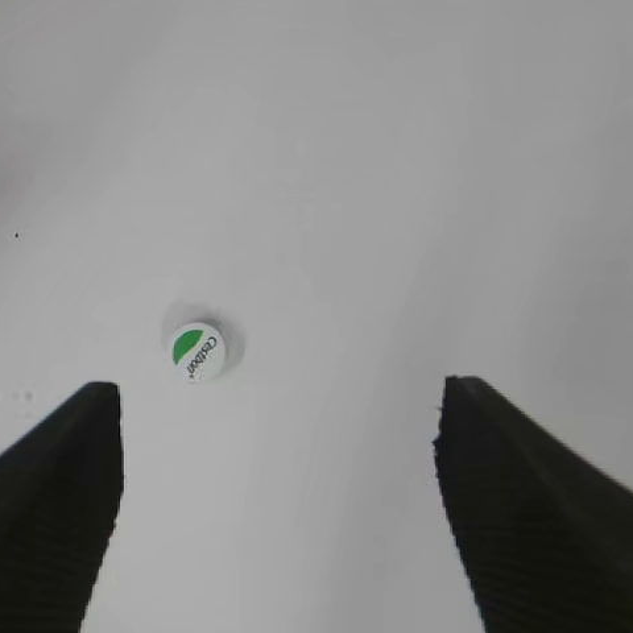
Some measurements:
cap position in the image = (198, 352)
